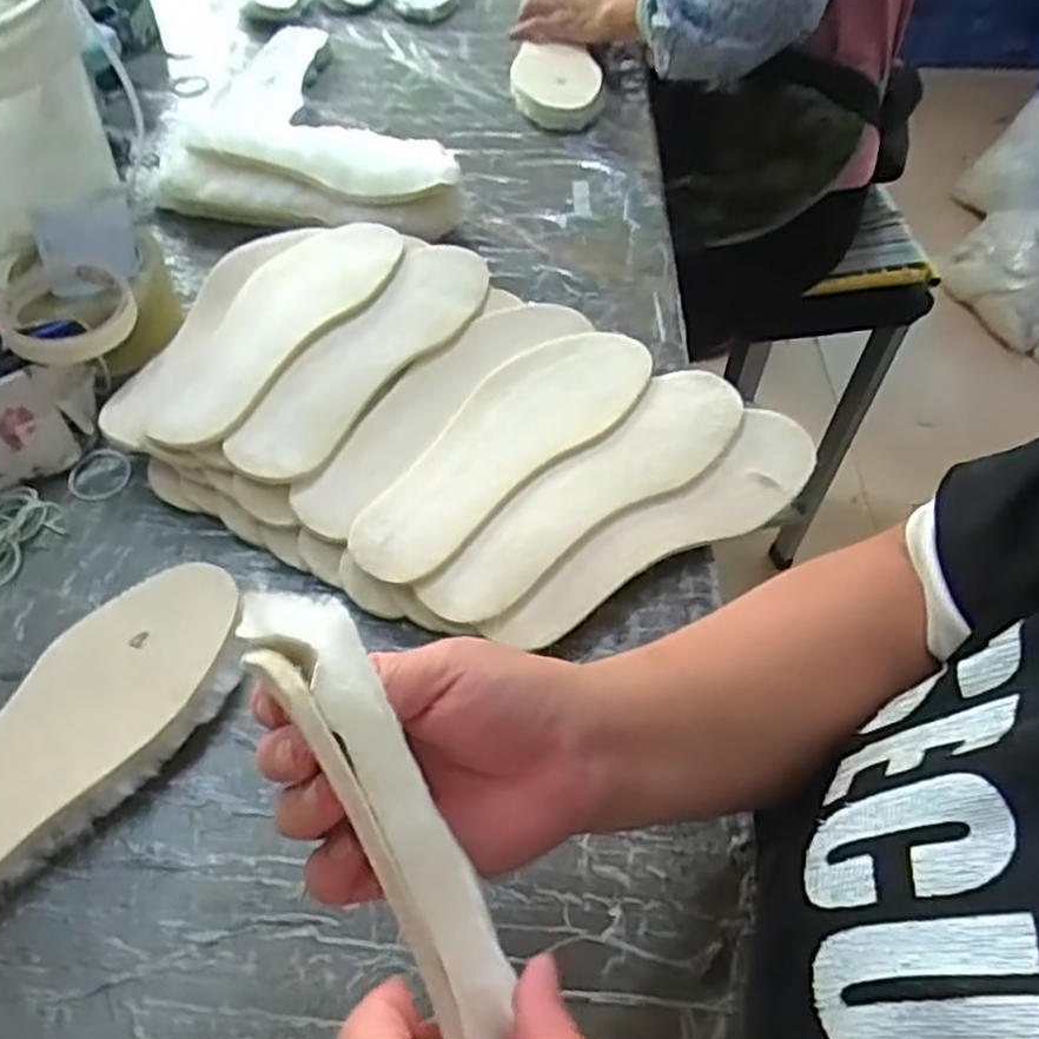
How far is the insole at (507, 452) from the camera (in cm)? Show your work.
Edges: (356, 563), (631, 337)
Physical size: about 23.1 cm
Size in the image = sqrt((631 - 356)^2 + (563 - 337)^2) = 356 px
Focal length: about 830 px
Depth = focal length * physical size / size in the image = 830 * 23.1 / 356 = 53.9 cm
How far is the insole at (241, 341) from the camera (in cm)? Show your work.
Edges: (126, 448), (365, 224)
Physical size: about 22.9 cm
Size in the image = sqrt((365 - 126)^2 + (448 - 224)^2) = 328 px
Depth = focal length * physical size / size in the image = 830 * 22.9 / 328 = 57.9 cm
